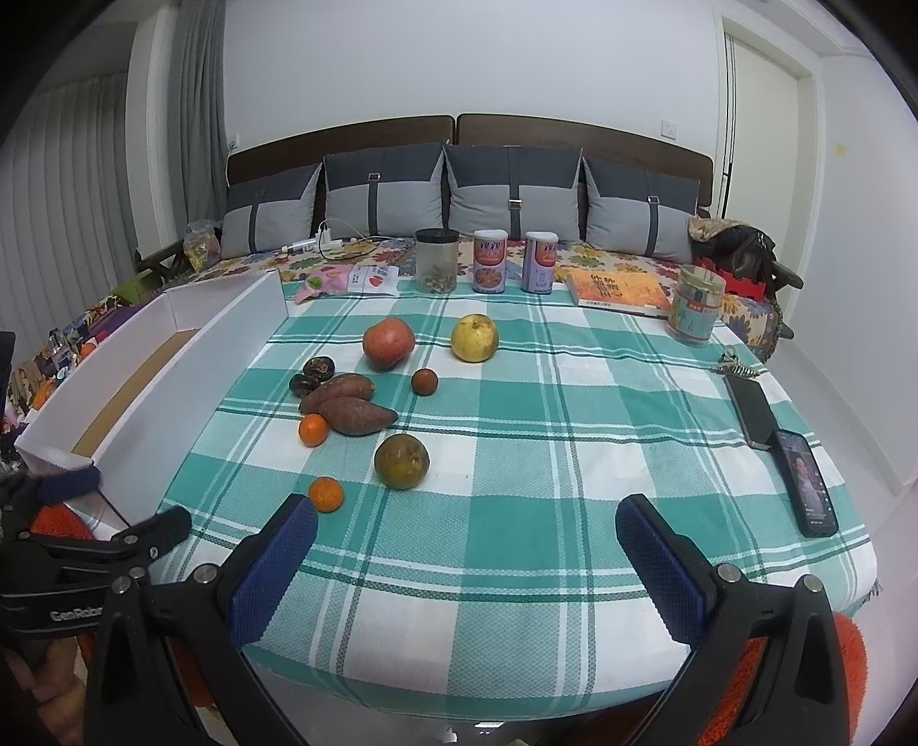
<question>Assuming identical actual sizes, which would cover more pixels: the brownish-green round fruit near column 403, row 462 or the jar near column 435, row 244?</question>
<answer>The brownish-green round fruit</answer>
<question>If this photo were rotated 180 degrees, would the book end up right of centre?</question>
<answer>No</answer>
<question>Someone told to hand over the right one of the book and the brownish-green round fruit near column 403, row 462, as seen in this photo, gives the book. Was that wrong?</question>
<answer>No</answer>
